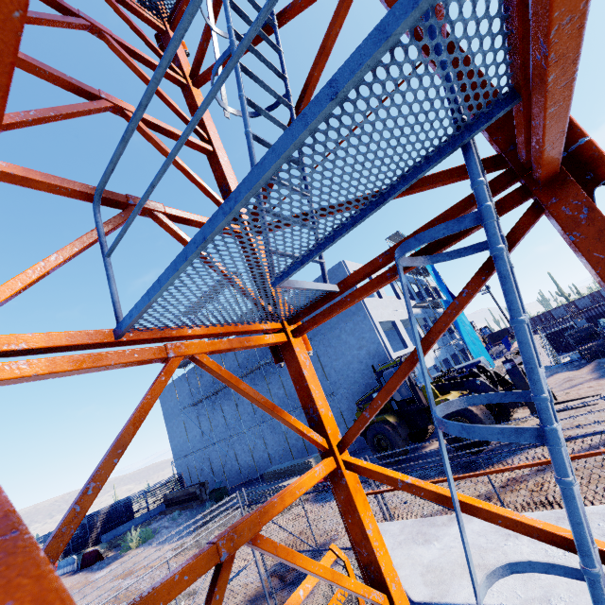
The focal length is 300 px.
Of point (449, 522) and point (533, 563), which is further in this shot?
point (449, 522)

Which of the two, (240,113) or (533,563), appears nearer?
(533,563)

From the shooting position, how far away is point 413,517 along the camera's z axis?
28.5 feet

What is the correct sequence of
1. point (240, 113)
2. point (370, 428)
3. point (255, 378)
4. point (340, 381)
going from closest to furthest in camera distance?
point (240, 113) → point (370, 428) → point (340, 381) → point (255, 378)

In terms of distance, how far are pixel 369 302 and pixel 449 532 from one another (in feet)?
57.7

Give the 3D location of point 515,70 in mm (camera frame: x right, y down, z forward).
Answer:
(789, -859, 1119)

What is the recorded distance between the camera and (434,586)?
255 centimetres

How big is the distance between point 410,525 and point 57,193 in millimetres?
4828

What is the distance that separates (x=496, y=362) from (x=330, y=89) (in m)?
40.7

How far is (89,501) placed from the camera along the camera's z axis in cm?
140

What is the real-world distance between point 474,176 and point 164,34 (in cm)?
545

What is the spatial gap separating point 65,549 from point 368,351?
2908cm

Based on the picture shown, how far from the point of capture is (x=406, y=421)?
14320 mm

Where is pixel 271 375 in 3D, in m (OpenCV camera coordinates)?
(-2.49, 5.94, 24.53)

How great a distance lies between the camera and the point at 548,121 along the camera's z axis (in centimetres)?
118

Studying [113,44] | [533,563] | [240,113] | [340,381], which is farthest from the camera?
[340,381]

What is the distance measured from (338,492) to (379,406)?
87 cm

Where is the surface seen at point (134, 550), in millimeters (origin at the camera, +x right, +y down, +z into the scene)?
(-10539, 15586, 19000)

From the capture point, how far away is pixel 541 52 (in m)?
0.89

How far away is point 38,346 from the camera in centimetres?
154

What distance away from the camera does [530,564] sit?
175 cm

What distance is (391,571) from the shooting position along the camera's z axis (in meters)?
2.44

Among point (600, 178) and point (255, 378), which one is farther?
point (255, 378)
